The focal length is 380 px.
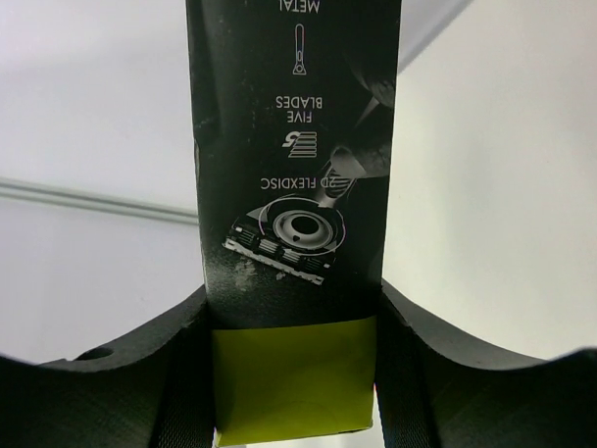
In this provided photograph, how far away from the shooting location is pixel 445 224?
40.5 centimetres

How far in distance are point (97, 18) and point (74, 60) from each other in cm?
8.3

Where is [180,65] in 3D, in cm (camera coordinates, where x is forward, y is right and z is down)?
(52.3, -16.1, -21.7)

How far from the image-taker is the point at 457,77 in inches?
16.61

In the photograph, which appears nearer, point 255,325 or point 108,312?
point 255,325

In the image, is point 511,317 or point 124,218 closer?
point 511,317

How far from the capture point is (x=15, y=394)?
4.1 centimetres

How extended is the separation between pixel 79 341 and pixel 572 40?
870 mm

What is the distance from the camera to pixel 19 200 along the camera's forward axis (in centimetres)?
78.2

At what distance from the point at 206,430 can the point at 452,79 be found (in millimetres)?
438

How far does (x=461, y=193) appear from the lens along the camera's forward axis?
15.47 inches

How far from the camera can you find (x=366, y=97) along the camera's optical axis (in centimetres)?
9.6

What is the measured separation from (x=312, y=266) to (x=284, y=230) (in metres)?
0.013

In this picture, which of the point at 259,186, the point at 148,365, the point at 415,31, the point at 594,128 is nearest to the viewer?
the point at 148,365

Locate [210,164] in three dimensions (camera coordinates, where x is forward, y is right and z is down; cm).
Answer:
(9.5, -2.2, -1.5)

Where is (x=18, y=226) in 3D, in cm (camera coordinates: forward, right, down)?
(76.5, -56.2, 0.6)

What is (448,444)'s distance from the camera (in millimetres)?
66

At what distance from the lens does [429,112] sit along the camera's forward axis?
0.452 m

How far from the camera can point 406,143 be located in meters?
0.480

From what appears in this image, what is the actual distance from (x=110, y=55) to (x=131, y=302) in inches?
20.13

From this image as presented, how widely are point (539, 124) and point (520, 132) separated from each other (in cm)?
1.8

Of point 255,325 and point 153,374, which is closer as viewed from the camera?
point 153,374

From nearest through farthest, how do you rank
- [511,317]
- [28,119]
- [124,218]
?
[511,317] → [28,119] → [124,218]
